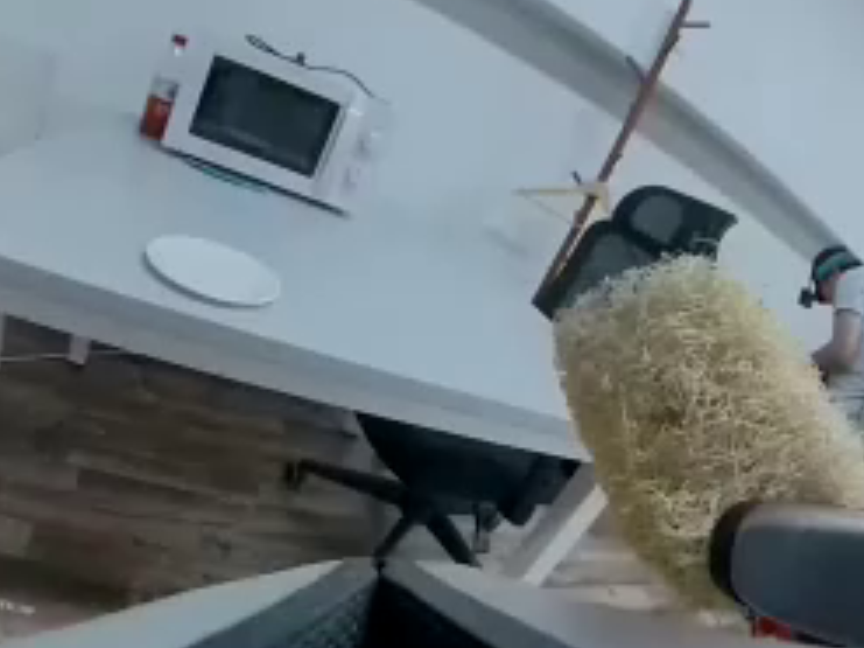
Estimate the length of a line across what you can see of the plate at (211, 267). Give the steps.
Real size ≈ 15.2 cm
Opposite edges: (143, 253), (279, 287)
Apparent size = √((279 − 143)² + (287 − 253)²) = 140 px
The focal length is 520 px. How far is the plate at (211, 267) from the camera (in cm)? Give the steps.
Depth = focal length × real size ÷ apparent size = 520 × 15.2 ÷ 140 = 56.5 cm
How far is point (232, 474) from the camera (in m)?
1.368
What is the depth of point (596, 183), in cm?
151.9
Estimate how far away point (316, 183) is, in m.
1.083
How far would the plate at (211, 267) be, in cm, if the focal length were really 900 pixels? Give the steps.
Depth = focal length × real size ÷ apparent size = 900 × 15.2 ÷ 140 = 97.7 cm
